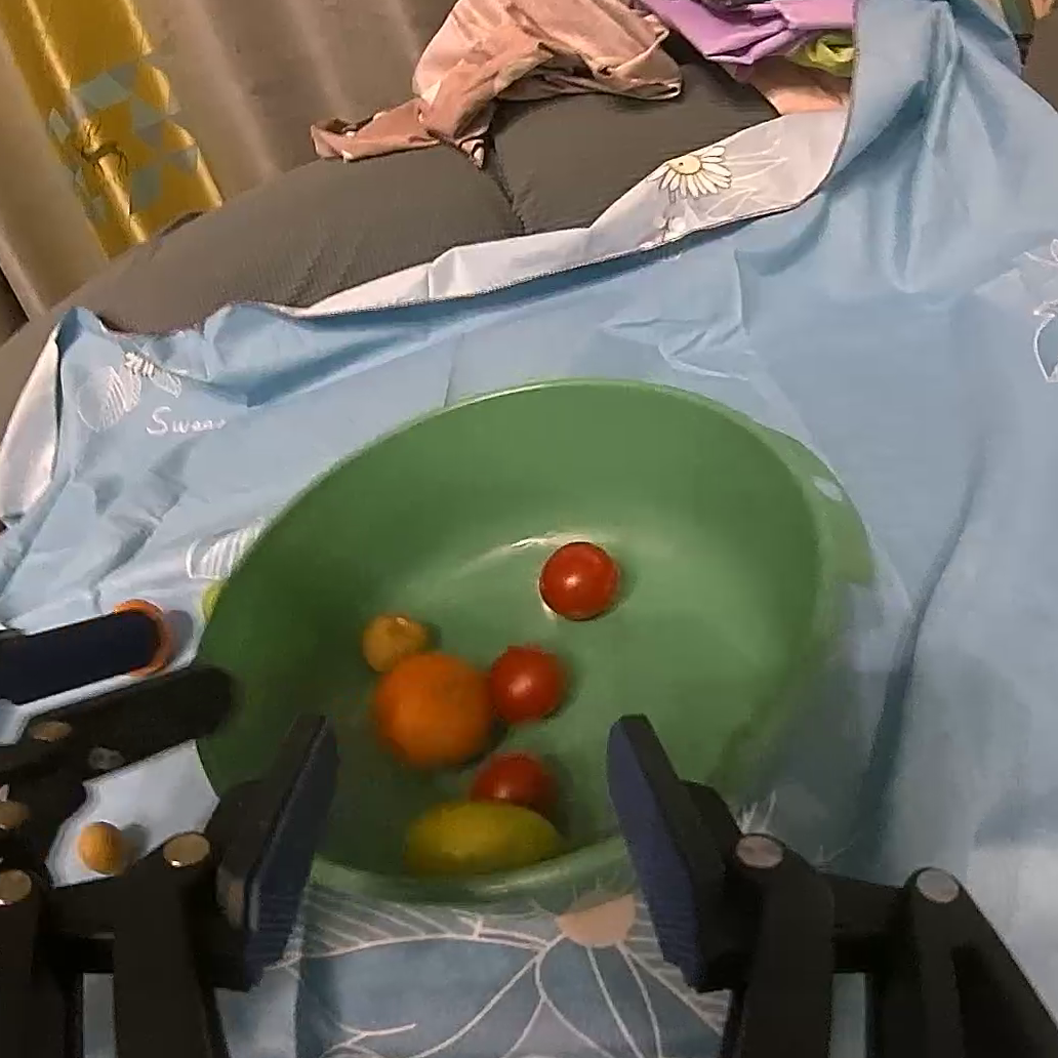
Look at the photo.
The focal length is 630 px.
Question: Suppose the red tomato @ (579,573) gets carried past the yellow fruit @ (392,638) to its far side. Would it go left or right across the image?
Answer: Left.

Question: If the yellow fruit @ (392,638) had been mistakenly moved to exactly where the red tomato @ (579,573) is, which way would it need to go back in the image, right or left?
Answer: Left.

